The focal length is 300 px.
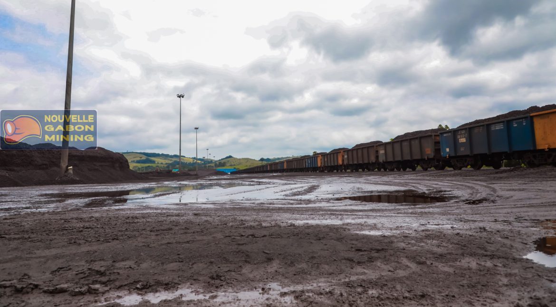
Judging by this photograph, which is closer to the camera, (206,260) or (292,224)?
(206,260)

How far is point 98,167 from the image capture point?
105 feet

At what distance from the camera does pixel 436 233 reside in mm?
3818

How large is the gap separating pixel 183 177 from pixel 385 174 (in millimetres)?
28966

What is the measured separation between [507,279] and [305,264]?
5.10 feet

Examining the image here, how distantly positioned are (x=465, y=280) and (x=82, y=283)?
118 inches

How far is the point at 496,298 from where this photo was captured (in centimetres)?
195

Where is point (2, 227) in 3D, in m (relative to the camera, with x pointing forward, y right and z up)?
(4.82, -4.46, -1.20)

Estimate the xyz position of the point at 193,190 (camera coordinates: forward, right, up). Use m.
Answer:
(14.60, -4.14, -1.81)

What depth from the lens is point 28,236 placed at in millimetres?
4105

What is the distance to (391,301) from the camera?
1947 millimetres

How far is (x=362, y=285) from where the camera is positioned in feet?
7.20

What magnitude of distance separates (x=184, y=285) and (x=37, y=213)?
630 cm

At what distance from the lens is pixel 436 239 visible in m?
3.48

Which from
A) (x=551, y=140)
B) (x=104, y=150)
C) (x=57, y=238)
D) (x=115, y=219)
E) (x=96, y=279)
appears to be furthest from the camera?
(x=104, y=150)

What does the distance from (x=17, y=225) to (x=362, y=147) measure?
1342 inches

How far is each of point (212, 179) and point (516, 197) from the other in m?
26.7

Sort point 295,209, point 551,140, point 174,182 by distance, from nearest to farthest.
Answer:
point 295,209 → point 551,140 → point 174,182

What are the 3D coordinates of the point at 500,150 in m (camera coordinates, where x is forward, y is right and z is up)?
(17.88, 13.34, 0.19)

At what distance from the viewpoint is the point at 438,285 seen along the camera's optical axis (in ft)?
7.09

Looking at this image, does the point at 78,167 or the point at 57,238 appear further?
the point at 78,167

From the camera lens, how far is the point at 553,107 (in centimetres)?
2503

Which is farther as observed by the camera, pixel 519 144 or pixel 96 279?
pixel 519 144
